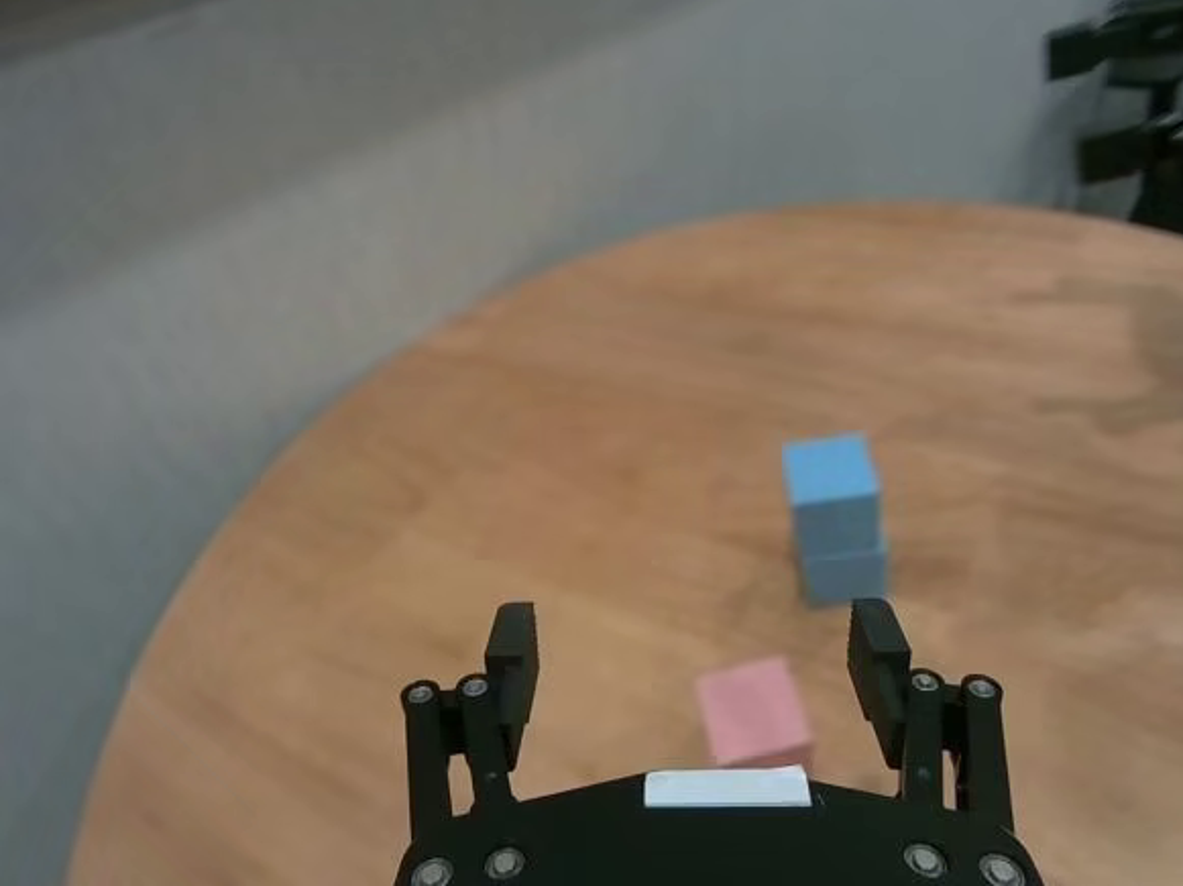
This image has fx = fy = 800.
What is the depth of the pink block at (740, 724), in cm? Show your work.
True size ≈ 3.0 cm
Edges: (706, 733), (803, 709)
Size in pixels = √((803 − 706)² + (733 − 709)²) = 100 px
Depth = focal length × true size ÷ size in pixels = 800 × 3.0 ÷ 100 = 24.0 cm
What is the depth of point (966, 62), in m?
0.869
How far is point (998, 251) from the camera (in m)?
0.460
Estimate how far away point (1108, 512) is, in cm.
31.2
